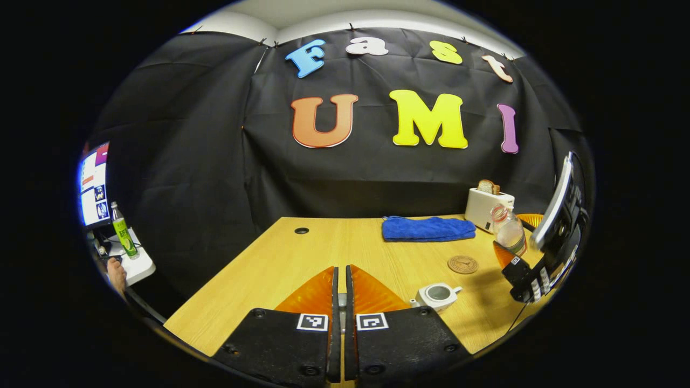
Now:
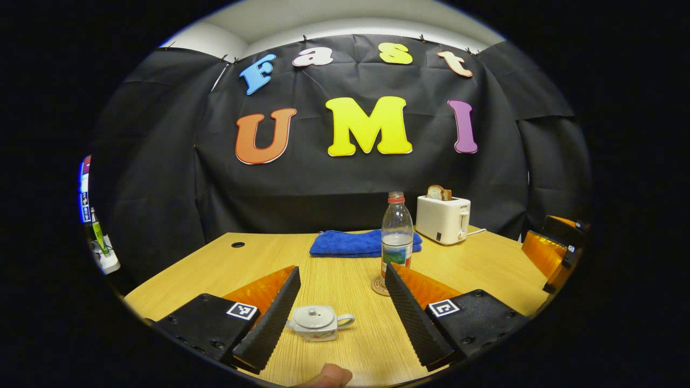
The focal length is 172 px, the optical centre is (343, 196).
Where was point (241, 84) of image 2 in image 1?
[289, 67]
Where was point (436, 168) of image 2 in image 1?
[485, 164]
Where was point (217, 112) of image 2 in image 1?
[265, 94]
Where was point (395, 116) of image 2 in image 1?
[454, 112]
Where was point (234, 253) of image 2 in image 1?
[302, 240]
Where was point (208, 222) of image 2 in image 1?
[259, 207]
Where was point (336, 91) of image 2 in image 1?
[397, 82]
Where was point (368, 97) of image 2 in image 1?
[429, 92]
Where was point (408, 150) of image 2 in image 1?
[465, 145]
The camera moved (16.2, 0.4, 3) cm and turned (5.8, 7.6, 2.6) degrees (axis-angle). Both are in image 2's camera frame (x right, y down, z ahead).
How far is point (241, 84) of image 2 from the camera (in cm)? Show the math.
Match in image 1: (289, 67)
Lens distortion: too large to triangulate
Estimated depth ≈ 63.4 cm
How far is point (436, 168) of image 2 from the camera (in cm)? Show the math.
Match in image 1: (485, 164)
Lens distortion: too large to triangulate
Estimated depth ≈ 62.2 cm
